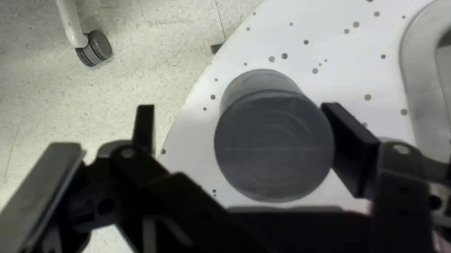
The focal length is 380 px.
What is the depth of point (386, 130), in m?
0.19
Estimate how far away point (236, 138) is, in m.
0.14
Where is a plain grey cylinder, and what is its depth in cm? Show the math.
Position in the image: (272, 137)
Endpoints: (226, 179), (310, 100)
Apparent span = √((310 - 226)² + (179 - 100)²) = 115 px
Actual span ≈ 4.1 cm
Distance from the camera = focal length × actual span / apparent span = 380 × 4.1 / 115 = 13.5 cm
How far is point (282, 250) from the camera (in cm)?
7.8
